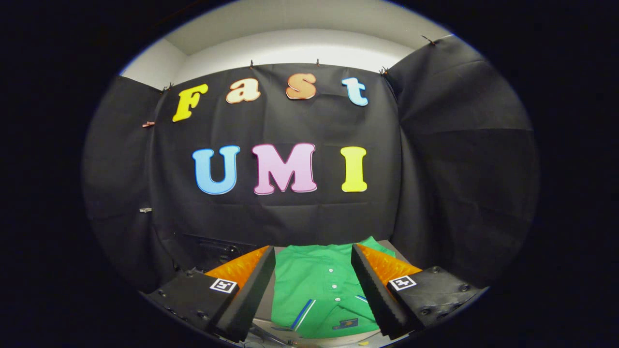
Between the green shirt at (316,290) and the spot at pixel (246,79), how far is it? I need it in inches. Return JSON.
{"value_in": 50.0}

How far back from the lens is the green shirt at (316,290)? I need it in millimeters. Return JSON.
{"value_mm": 215}

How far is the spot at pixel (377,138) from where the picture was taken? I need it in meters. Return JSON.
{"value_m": 0.889}

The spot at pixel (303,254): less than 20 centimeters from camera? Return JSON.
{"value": false}

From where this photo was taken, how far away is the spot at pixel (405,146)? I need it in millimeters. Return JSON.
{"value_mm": 823}

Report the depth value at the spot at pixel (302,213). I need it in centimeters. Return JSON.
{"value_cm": 85.8}

